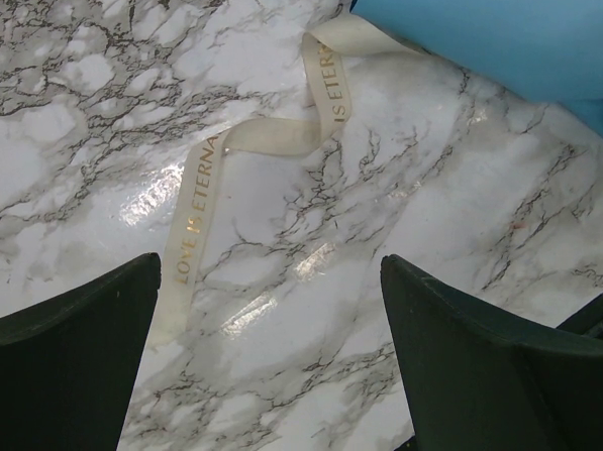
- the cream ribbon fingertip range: 18 centimetres.
